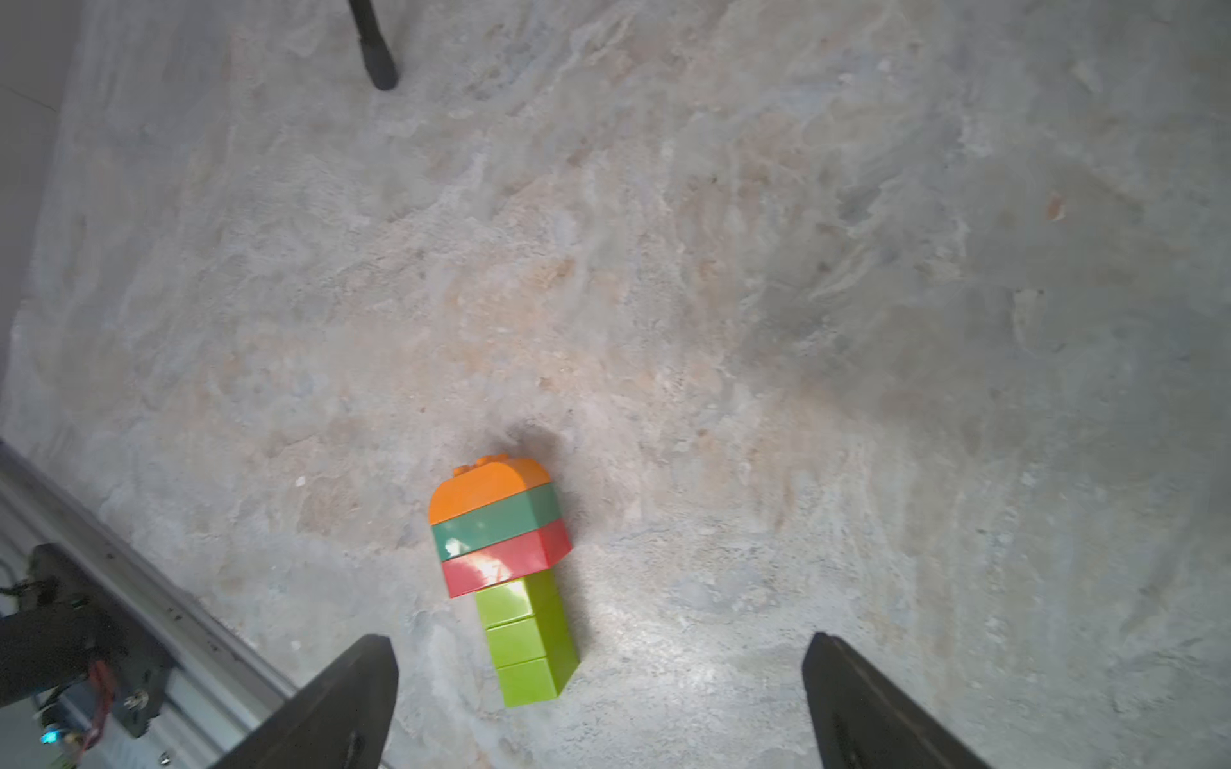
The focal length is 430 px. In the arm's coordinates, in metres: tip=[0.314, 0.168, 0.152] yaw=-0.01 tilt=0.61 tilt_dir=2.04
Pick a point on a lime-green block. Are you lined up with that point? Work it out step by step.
Lime-green block: at (506, 602)
Spot straight below the gripper: (680, 526)
Offset right in the picture ≈ -0.086 m
Offset up in the picture ≈ -0.036 m
Picture right, in the arm's axes = (cos(yaw), sin(yaw)) = (cos(-0.01), sin(-0.01)) = (1.000, -0.010)
Picture up, in the arm's axes = (-sin(yaw), cos(yaw)) = (0.010, 1.000)
Move = offset right × picture right + offset up × picture up = -0.086 × (1.000, -0.010) + (-0.036) × (0.010, 1.000) = (-0.086, -0.035) m
Goal = tip + move = (0.314, 0.168) + (-0.086, -0.035) = (0.228, 0.133) m
Distance to move = √((-0.086)² + (-0.035)²) = 0.093 m
Lined up (within 0.02 m)? 0.093 ≥ 0.02, so no
